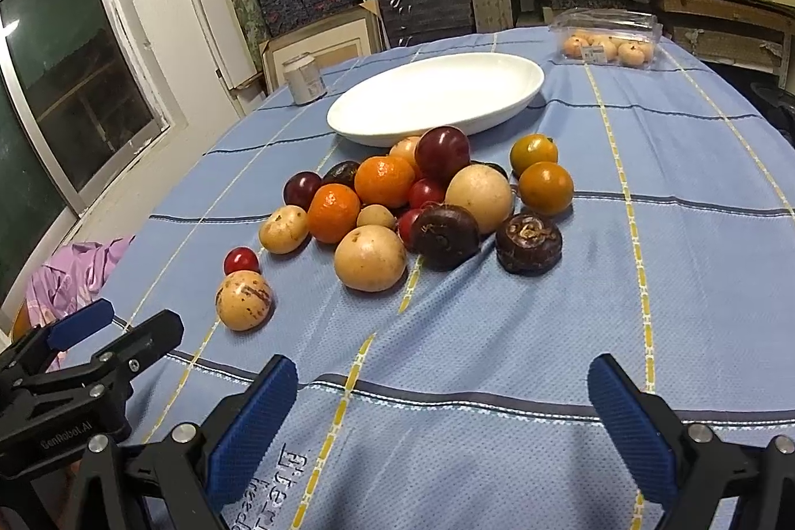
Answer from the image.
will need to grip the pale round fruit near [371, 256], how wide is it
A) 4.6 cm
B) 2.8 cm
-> A
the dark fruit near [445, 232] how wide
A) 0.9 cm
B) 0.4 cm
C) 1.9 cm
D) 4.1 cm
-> D
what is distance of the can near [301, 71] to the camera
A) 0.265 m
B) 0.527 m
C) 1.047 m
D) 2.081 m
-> B
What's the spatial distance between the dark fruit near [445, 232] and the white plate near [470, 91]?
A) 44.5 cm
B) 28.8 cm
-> B
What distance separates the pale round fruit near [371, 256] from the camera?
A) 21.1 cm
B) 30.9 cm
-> A
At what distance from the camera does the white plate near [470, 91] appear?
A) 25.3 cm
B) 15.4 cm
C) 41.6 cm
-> C
